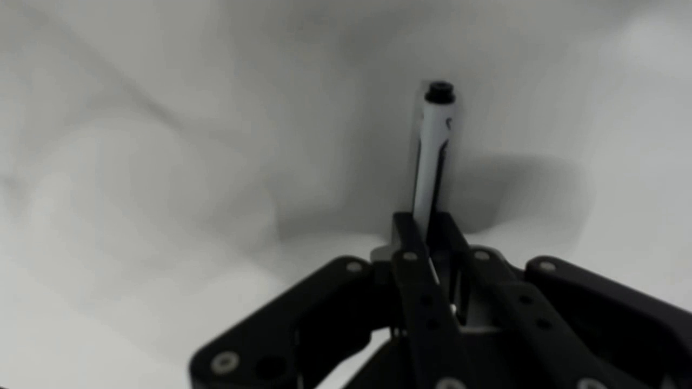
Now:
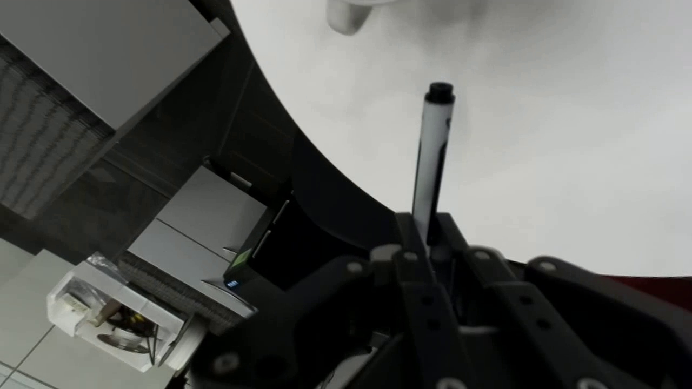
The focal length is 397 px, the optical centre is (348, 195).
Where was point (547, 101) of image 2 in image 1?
[139, 177]
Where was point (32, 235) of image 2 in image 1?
out of view
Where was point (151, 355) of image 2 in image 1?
out of view
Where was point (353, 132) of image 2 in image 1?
out of view
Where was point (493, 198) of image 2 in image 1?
[137, 346]
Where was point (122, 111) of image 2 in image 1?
out of view
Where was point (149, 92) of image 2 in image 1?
out of view
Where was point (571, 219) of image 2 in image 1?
hidden
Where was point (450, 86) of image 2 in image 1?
moved
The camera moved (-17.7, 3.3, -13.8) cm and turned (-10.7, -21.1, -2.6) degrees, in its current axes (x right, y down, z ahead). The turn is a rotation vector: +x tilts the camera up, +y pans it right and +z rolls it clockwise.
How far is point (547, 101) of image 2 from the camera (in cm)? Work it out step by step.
Same point in image 1: (139, 177)
Lens distortion: small
Corrected for the turn = (139, 177) rotated by (10.7, 21.1, 2.6) degrees = (301, 101)
Parallax in x = 301 − 547 = -246 px
Pixels from centre = 301 − 348 = -47 px
Depth = (focal length × move right − pixels from centre × move ahead) ÷ parallax = (397 × (-17.7) − (-47) × (-13.8)) ÷ (-246) = (-7026.9 − 648.6) ÷ (-246) = -7675.5 ÷ (-246) = 31.2 cm
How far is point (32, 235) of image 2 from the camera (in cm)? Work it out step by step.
Same point in image 1: out of view, so can't triangulate
Depth ≈ 309.0 cm
